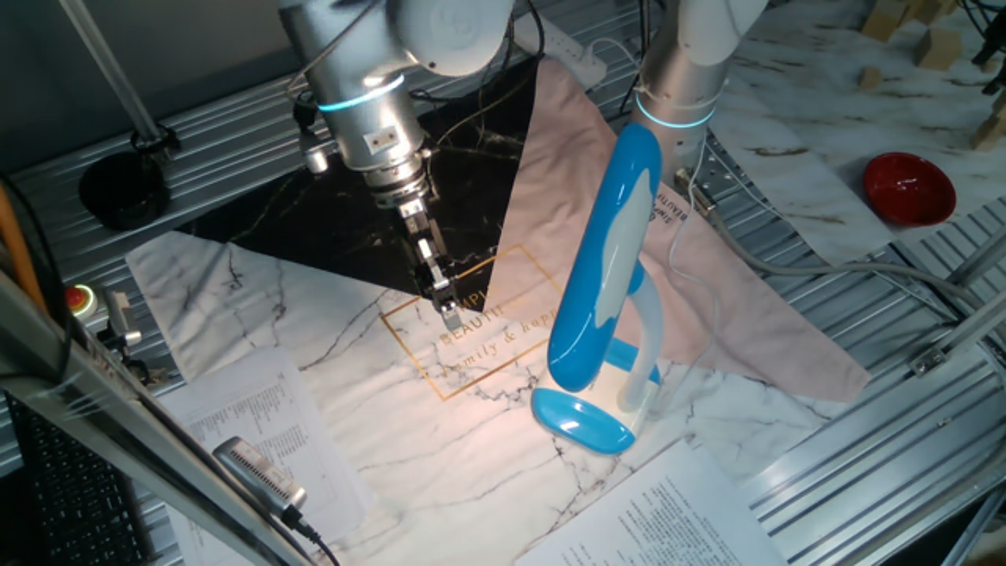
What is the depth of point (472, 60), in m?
0.665
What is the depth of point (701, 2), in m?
0.899
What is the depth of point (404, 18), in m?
0.645
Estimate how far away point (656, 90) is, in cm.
106.9
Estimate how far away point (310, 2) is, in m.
0.715
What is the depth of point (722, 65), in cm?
101.4
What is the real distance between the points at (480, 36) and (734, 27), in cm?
45.0
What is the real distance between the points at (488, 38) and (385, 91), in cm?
16.1
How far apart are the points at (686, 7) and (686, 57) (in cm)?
9.0
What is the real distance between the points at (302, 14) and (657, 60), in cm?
52.5
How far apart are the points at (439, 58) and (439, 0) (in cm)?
5.0
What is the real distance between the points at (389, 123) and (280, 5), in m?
0.156
